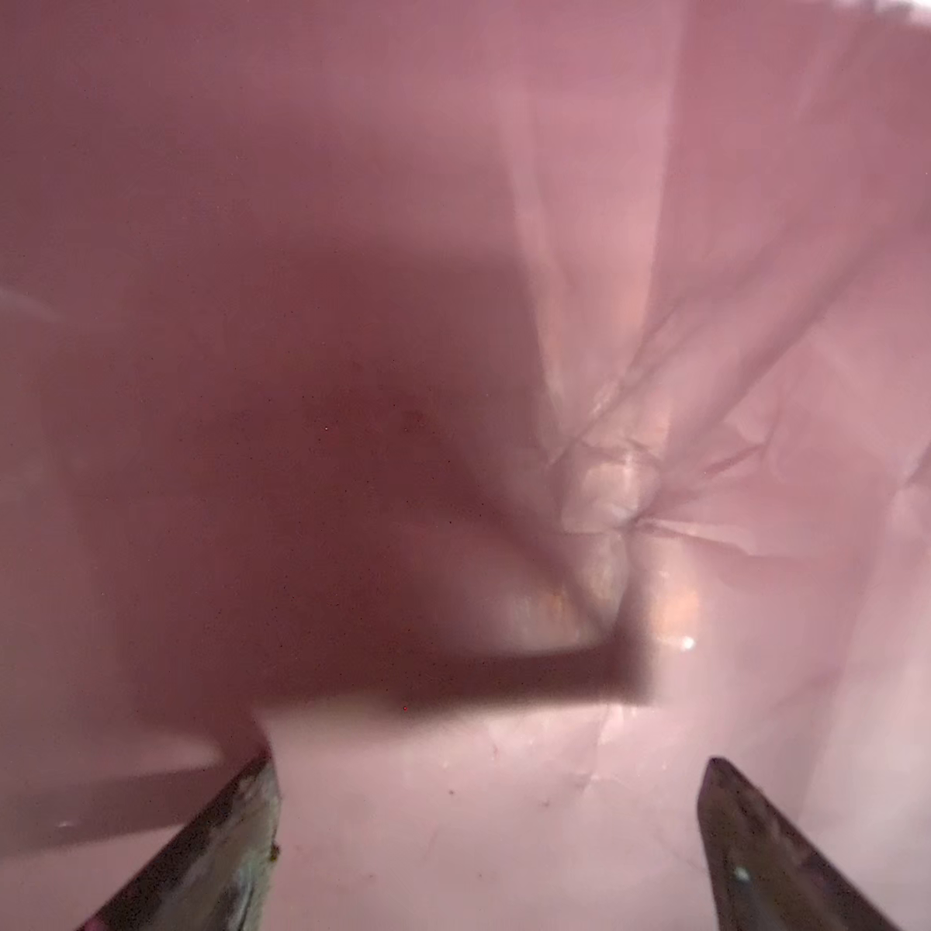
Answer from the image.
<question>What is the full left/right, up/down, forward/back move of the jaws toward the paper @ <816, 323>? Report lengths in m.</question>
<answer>Right 0.058 m, up 0.071 m and forward 0.031 m.</answer>
